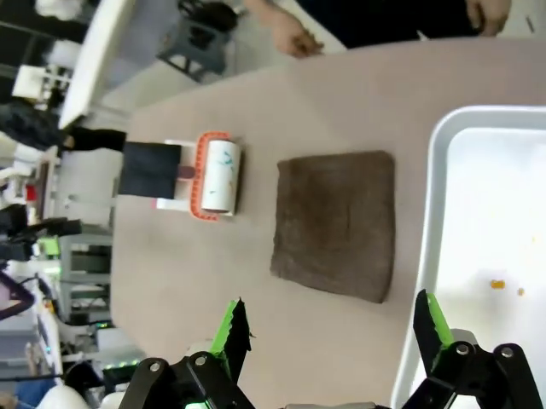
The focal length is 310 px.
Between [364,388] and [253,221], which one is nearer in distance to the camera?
[364,388]

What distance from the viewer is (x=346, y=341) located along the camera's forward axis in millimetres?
338

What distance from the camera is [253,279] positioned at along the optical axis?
440 millimetres

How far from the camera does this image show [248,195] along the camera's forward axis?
1.512 feet

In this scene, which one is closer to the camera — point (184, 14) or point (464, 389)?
point (464, 389)

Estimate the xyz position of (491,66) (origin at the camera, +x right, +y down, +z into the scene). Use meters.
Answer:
(0.246, -0.162, 0.252)

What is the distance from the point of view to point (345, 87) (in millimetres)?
373

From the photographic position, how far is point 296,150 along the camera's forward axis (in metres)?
0.413

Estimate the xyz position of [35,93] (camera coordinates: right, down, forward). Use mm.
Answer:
(-3407, -1766, 3397)

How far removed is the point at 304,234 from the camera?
1.252ft

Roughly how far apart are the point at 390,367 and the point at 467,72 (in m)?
0.340

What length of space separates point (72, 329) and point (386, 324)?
7.448 feet

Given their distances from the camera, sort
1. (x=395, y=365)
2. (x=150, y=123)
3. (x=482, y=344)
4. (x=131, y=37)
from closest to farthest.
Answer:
(x=482, y=344)
(x=395, y=365)
(x=150, y=123)
(x=131, y=37)

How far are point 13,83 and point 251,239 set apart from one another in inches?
221.84

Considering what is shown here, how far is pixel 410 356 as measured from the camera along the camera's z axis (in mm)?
272

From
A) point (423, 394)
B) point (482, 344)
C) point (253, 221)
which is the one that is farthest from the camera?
point (253, 221)

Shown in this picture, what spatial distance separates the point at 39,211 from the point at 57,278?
44.3 cm

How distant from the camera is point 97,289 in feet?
6.335

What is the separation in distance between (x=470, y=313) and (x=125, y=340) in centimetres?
231.4

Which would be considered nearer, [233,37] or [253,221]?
[253,221]

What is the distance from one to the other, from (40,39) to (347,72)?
19.488ft

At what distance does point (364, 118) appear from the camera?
13.87 inches

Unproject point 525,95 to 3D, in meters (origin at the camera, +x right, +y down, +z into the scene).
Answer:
(0.270, -0.125, 0.227)
